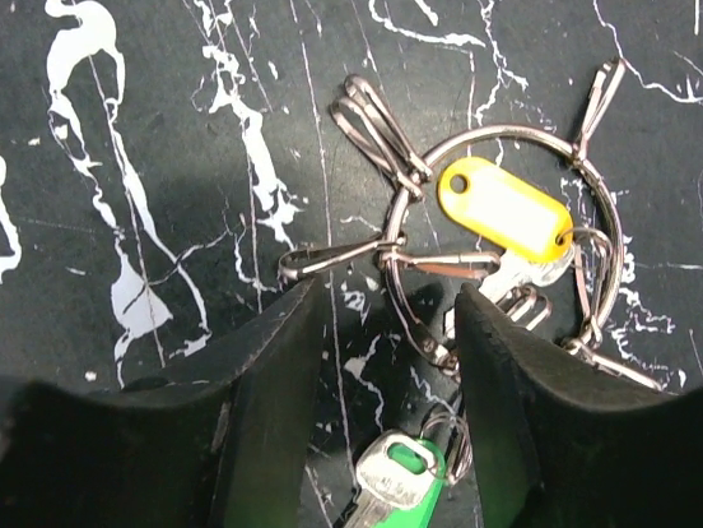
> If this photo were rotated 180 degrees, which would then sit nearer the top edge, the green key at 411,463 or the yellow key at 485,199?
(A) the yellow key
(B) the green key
B
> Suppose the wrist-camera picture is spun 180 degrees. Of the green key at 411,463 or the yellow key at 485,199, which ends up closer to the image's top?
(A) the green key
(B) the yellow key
A
